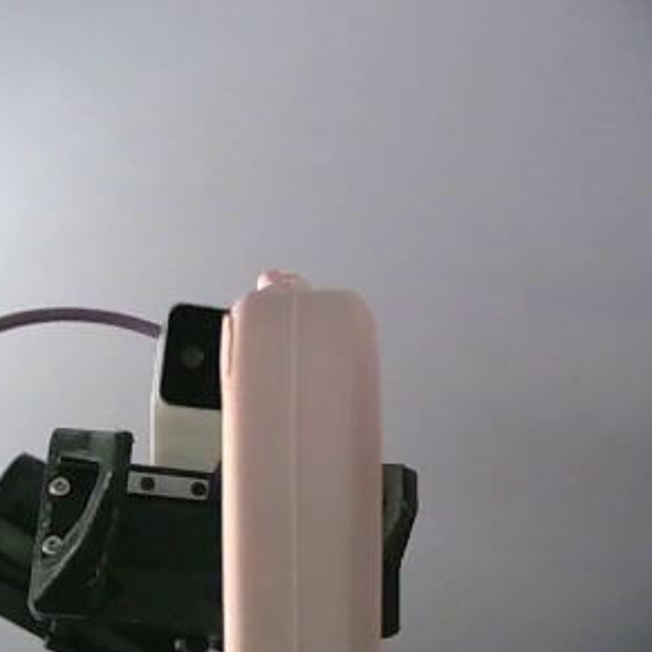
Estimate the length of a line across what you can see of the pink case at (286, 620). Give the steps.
Real size ≈ 1.2 cm
Edge pixels: (227, 620), (379, 620)
Size in the image = 379 − 227 = 152 px
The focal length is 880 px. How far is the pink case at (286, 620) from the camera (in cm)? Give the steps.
Distance = focal length × real size / size in the image = 880 × 1.2 / 152 = 6.9 cm
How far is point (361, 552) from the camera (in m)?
0.07
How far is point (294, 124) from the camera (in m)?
0.69
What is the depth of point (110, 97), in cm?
68.5
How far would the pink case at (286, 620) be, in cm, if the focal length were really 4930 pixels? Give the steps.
Distance = focal length × real size / size in the image = 4930 × 1.2 / 152 = 38.9 cm
